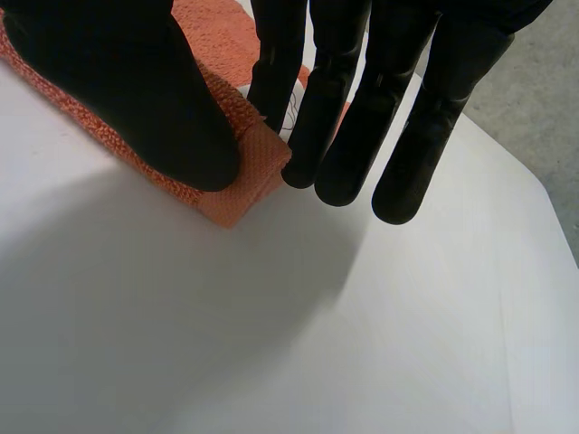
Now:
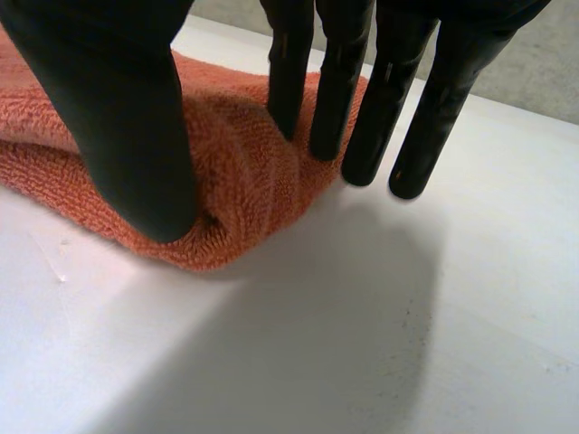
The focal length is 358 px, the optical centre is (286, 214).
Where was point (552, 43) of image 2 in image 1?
out of view
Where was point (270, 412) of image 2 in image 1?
out of view
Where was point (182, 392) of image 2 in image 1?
out of view
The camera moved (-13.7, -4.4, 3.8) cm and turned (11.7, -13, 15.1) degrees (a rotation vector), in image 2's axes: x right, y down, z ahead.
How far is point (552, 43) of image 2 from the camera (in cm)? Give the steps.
Match in image 1: out of view, so can't triangulate
Depth by eye ≈ 50.2 cm
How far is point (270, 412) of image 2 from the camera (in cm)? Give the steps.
Match in image 1: out of view, so can't triangulate
Depth by eye ≈ 16.7 cm
